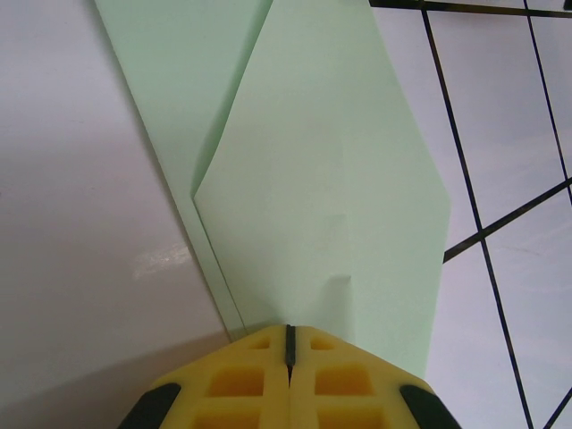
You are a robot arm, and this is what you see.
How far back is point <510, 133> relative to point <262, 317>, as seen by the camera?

Roughly 3.2 inches farther from the camera.

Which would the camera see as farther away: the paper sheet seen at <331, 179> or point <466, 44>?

Point <466, 44> is deeper.

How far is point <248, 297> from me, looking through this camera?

Somewhere near 3.7 inches.

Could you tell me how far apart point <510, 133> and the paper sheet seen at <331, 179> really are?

Somewhere around 4.8 inches.

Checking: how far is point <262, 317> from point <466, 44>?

6.1 inches

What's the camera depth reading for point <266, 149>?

Looks like 4.0 inches.

